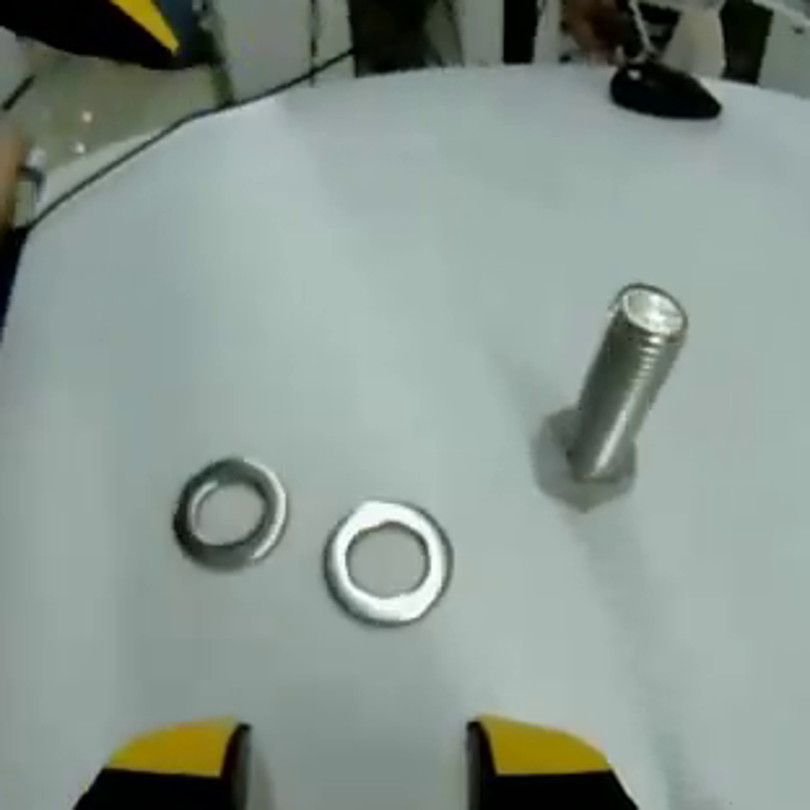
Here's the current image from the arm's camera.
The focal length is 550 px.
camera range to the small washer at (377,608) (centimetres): 15
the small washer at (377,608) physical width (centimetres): 3
